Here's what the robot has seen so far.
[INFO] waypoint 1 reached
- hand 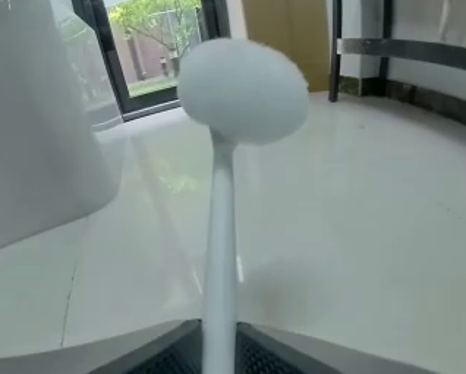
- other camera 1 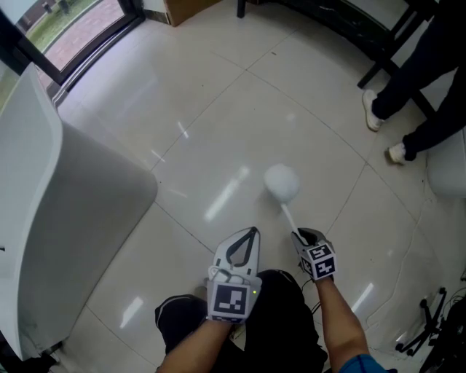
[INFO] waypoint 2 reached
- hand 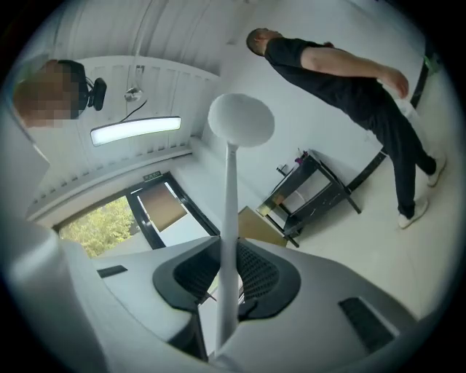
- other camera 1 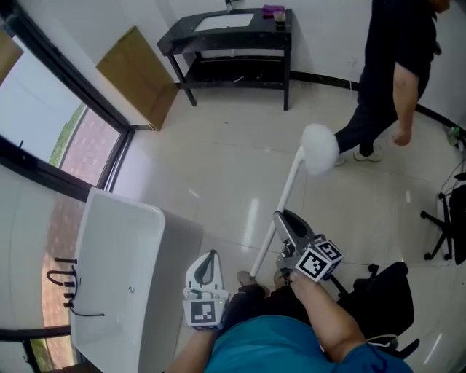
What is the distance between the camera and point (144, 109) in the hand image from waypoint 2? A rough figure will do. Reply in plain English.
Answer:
Maybe 123 cm.
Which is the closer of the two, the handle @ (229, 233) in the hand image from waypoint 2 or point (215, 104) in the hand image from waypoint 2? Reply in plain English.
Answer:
The closer one is the handle @ (229, 233) in the hand image from waypoint 2.
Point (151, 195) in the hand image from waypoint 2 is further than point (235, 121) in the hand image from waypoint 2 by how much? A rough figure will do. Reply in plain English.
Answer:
Close to 170 cm.
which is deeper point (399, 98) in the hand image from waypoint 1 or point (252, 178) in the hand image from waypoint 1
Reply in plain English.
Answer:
I'd go with point (399, 98) in the hand image from waypoint 1.
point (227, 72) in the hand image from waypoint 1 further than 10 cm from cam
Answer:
Yes.
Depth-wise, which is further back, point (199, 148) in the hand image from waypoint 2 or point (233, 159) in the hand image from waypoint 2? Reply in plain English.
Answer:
It would be point (199, 148) in the hand image from waypoint 2.
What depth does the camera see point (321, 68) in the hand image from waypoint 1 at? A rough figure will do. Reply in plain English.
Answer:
That's 148 cm.
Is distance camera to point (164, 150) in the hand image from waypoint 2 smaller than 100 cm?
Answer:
No.
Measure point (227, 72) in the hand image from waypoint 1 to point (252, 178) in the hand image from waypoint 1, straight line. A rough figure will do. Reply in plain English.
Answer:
Roughly 46 cm in a straight line.
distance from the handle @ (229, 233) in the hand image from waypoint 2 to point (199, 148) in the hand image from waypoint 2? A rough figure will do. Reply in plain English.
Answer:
Somewhere around 242 cm.
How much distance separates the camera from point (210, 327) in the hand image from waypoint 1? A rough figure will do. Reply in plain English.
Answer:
About 10 cm from the camera.
